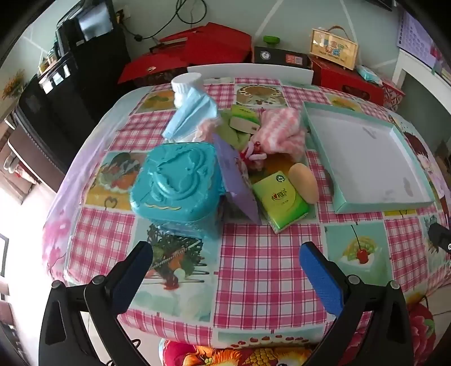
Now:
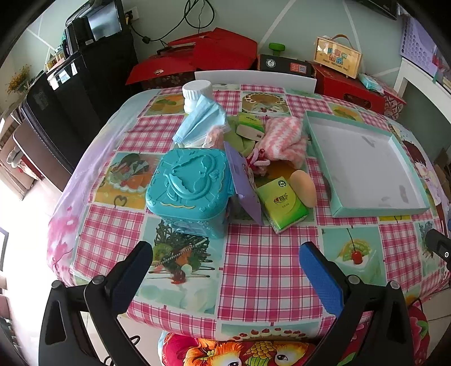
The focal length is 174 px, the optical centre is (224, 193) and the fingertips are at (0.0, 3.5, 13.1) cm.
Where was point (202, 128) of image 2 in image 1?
[193, 122]
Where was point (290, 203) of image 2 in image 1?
[290, 199]
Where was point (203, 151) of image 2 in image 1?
[191, 145]
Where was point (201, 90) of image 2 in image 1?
[190, 82]
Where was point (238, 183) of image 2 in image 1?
[228, 179]
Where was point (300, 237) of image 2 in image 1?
[301, 236]
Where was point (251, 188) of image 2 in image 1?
[245, 184]
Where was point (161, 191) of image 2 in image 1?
[145, 191]
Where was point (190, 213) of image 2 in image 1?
[176, 215]
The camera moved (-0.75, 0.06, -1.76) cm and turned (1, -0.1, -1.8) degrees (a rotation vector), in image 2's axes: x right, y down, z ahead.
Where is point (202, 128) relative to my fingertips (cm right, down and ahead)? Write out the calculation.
Same point in image 1: (193, 122)
Lens distortion: small
Corrected for the turn = (193, 122) rotated by (-1, 0.1, 1.8) degrees = (196, 125)
Parallax in x = 196 - 202 = -6 px, too small to triangulate
Depth by eye ≈ 24.7 cm
Right of the camera ≈ -3.4 cm
Down from the camera ≈ -9.8 cm
From the fingertips = (right, down, depth) - fingertips = (-3.4, -9.8, 24.7) - (0.0, 3.5, 13.1) = (-3.4, -13.3, 11.6) cm
Is that point where the fingertips would close? no
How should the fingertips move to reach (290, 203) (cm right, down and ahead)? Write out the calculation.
Same point in image 1: (290, 199)
Lens distortion: small
Corrected for the turn = (290, 199) rotated by (-1, 0.1, 1.8) degrees = (290, 204)
Parallax in y = 204 - 203 = 1 px, too small to triangulate
Depth by eye ≈ 20.5 cm
Right of the camera ≈ 8.2 cm
Down from the camera ≈ 1.2 cm
From the fingertips = (right, down, depth) - fingertips = (8.2, 1.2, 20.5) - (0.0, 3.5, 13.1) = (8.2, -2.3, 7.4) cm
Is that point where the fingertips would close? no
